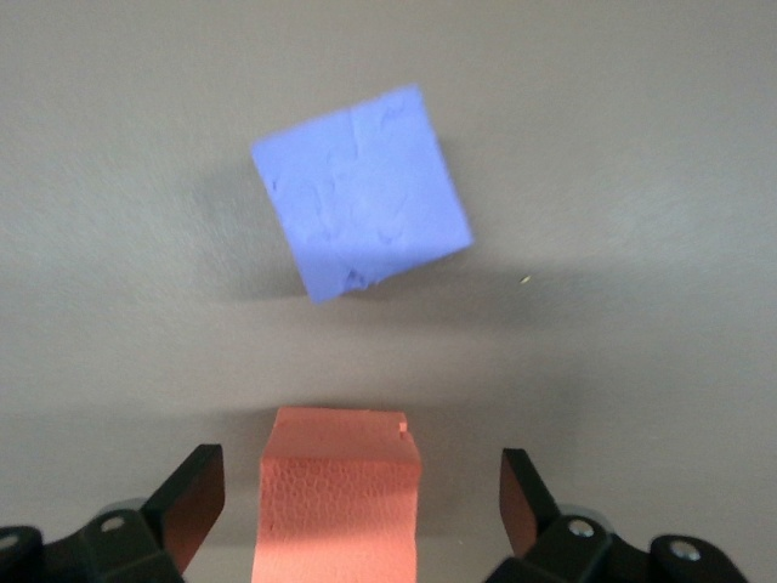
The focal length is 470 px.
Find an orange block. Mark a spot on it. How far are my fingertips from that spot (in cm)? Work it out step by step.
Where the fingertips would meet: pixel (362, 474), depth ≈ 16.4 cm
Orange block: pixel (341, 468), depth ≈ 16.6 cm
Ahead = object depth - fingertip depth = 16.6 - 16.4 = 0.2 cm
Right of the fingertips ≈ -0.8 cm
Down from the fingertips ≈ -0.2 cm
Total distance = sqrt(ahead^2 + right^2 + down^2) = sqrt(0.2^2 + (-0.8)^2 + (-0.2)^2) = 0.8 cm
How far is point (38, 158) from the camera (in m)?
0.20
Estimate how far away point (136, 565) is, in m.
0.09
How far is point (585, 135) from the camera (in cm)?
22.9
